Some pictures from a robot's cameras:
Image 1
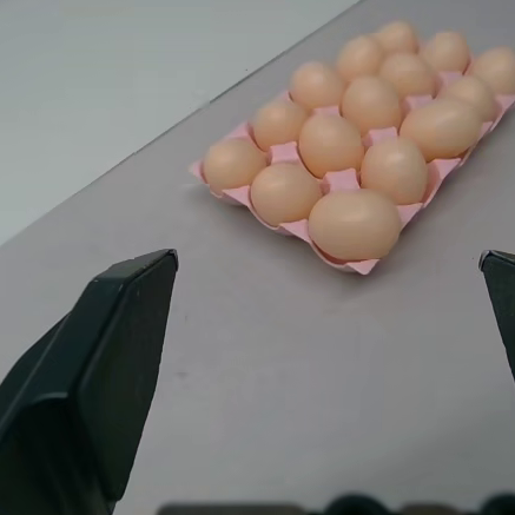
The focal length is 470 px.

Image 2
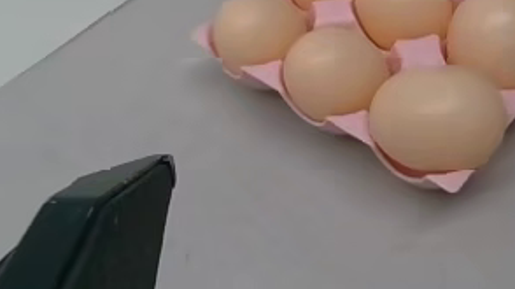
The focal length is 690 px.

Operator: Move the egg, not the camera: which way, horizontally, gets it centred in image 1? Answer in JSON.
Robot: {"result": "left"}
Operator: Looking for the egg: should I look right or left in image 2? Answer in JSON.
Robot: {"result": "right"}
